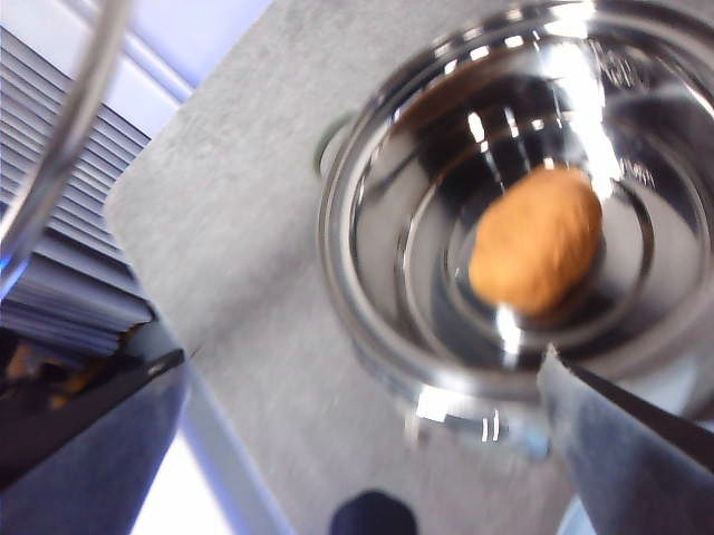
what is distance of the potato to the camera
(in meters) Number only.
0.276
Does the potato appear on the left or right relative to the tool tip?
right
